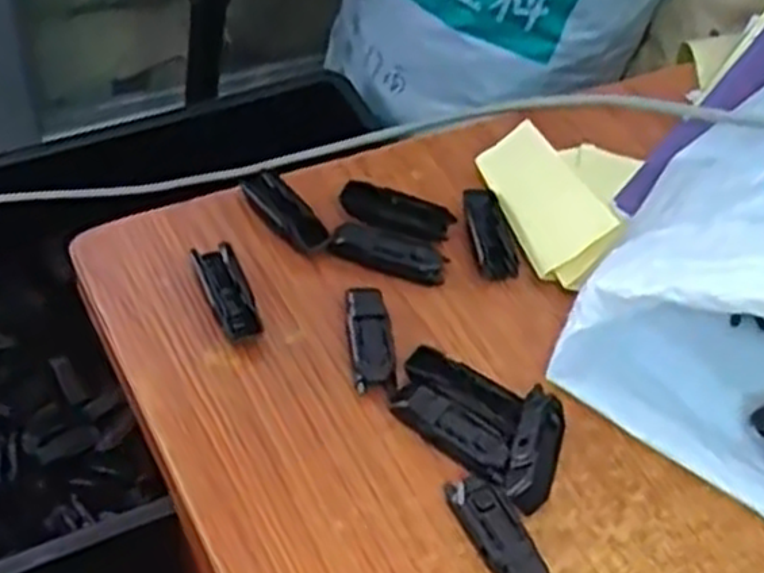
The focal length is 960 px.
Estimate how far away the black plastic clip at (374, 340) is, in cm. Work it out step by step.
Endpoints: (364, 287), (376, 387)
Actual span: about 5.3 cm
Span in the image = sqrt((376 - 364)^2 + (387 - 287)^2) = 101 px
Distance from the camera = focal length * actual span / span in the image = 960 * 5.3 / 101 = 50.4 cm
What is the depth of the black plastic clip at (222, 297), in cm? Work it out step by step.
Endpoints: (211, 250), (245, 339)
Actual span: about 5.0 cm
Span in the image = sqrt((245 - 211)^2 + (339 - 250)^2) = 95 px
Distance from the camera = focal length * actual span / span in the image = 960 * 5.0 / 95 = 50.5 cm
